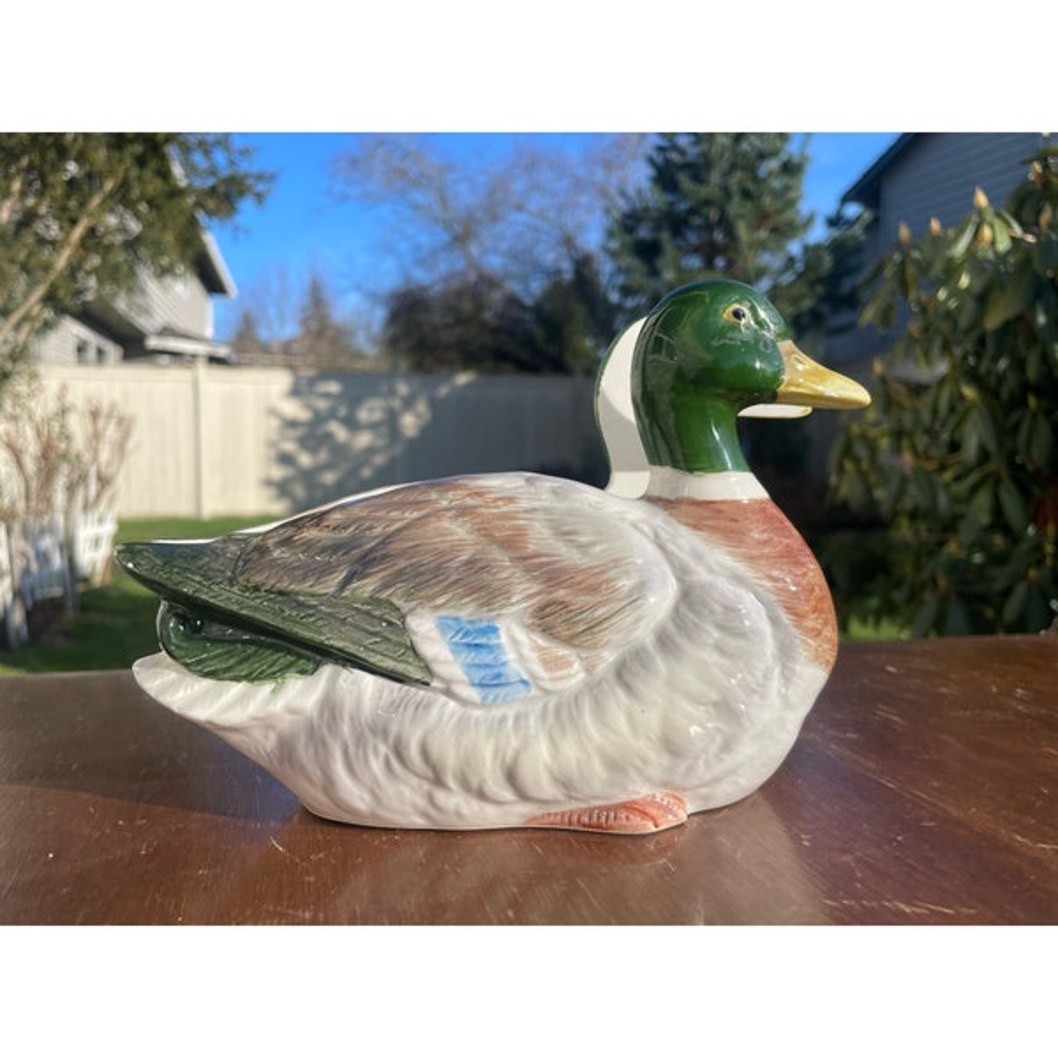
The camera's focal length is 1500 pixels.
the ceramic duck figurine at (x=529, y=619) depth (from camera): 641mm
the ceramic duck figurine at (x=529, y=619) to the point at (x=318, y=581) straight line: 93mm
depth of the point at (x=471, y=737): 639mm
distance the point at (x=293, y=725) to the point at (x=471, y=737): 79mm
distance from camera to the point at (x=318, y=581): 646mm
